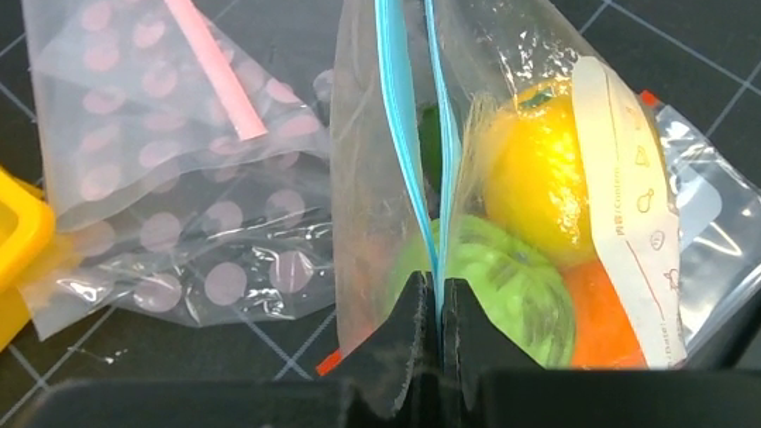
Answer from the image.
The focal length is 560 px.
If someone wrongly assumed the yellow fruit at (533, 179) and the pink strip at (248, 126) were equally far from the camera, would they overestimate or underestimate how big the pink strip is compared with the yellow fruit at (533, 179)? underestimate
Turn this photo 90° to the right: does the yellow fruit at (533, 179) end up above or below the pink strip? below
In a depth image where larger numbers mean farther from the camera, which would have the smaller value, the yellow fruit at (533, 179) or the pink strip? the yellow fruit
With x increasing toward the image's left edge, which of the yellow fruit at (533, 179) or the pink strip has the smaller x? the yellow fruit
